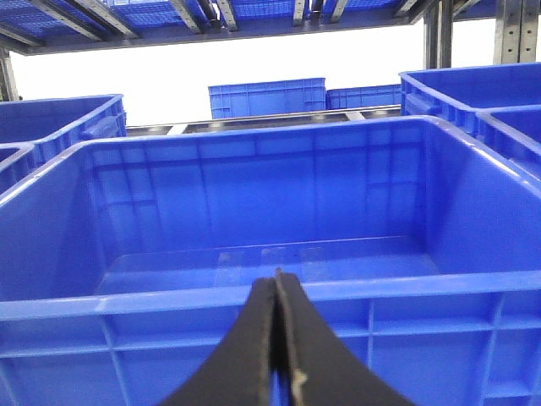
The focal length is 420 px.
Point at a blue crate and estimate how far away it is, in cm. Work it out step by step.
Location: (301, 95)
Edges: (210, 102), (325, 93)
Span in the image = √((325 - 210)² + (102 - 93)²) = 115 px
Physical span ≈ 43.1 cm
Depth = focal length × physical span / span in the image = 420 × 43.1 / 115 = 157.4 cm
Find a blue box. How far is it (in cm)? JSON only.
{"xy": [138, 241], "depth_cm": 55.3}
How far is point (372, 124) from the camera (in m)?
0.496
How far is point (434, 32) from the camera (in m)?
1.901
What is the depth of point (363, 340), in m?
0.223
